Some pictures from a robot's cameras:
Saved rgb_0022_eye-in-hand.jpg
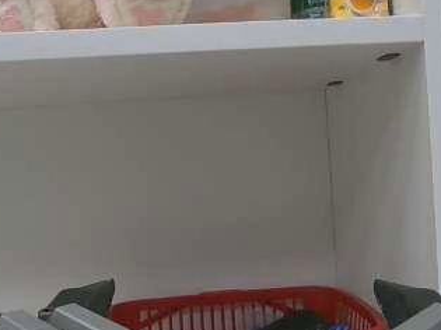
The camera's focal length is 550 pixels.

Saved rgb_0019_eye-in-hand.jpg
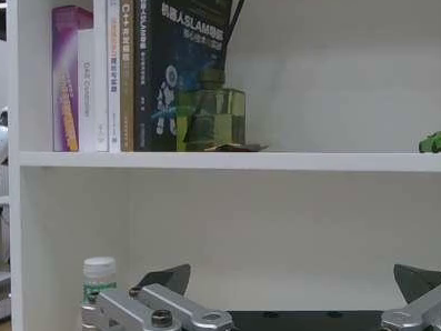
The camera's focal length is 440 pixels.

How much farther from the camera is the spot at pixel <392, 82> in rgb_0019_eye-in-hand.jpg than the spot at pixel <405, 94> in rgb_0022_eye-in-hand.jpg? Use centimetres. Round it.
24 cm
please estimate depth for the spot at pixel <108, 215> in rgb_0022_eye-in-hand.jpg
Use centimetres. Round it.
58 cm
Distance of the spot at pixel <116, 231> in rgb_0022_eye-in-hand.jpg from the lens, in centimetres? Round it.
58 cm
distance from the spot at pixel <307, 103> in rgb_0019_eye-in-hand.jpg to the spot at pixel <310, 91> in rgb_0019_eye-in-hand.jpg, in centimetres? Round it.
2 cm
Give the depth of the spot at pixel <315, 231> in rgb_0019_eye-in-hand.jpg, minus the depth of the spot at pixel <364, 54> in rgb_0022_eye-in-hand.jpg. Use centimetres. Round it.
29 cm
